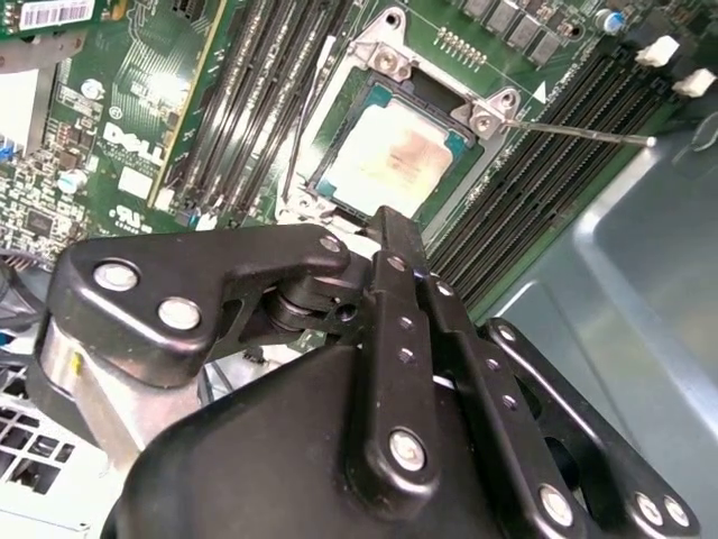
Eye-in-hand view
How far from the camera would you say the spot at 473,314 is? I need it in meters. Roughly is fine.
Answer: Estimated at 0.24 m.
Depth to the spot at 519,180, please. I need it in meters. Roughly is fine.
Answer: 0.19 m or so.
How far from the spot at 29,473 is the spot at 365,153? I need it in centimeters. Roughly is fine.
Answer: Looks like 22 cm.
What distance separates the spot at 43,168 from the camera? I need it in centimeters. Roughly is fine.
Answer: The depth is 20 cm.
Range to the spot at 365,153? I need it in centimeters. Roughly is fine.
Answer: I'd estimate 18 cm.
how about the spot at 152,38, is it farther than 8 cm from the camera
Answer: Yes.
